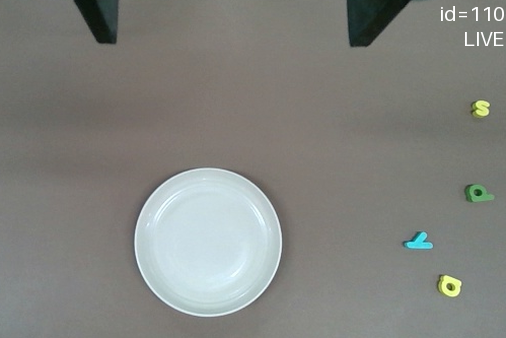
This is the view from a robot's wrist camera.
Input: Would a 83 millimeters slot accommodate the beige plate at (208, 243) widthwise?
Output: No
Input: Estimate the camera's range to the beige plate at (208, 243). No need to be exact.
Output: 546 millimeters
